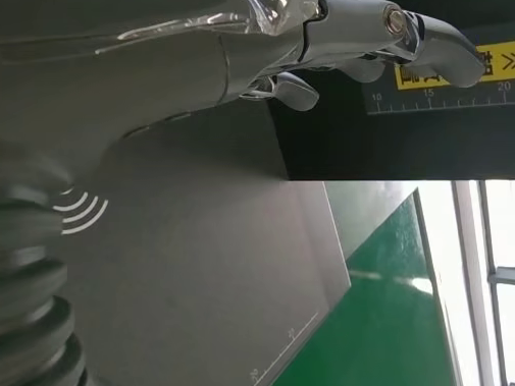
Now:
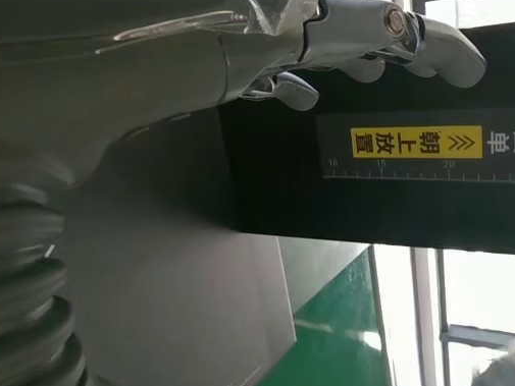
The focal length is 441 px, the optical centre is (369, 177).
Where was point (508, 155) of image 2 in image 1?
out of view
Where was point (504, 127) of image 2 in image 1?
out of view
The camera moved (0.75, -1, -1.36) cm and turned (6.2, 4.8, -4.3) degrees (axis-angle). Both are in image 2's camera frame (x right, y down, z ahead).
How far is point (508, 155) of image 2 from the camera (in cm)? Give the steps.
Match in image 1: out of view, so can't triangulate
Estimated depth: about 23.1 cm
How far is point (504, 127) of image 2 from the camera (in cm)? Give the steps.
Match in image 1: out of view, so can't triangulate
Estimated depth: about 22.7 cm
